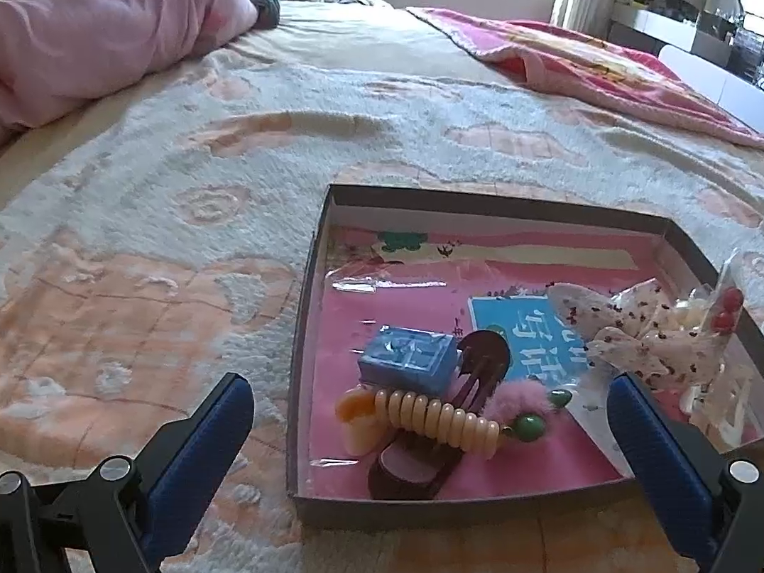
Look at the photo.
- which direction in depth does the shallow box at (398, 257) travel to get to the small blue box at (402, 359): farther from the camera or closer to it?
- closer
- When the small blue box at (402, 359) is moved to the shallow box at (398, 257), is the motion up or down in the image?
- up
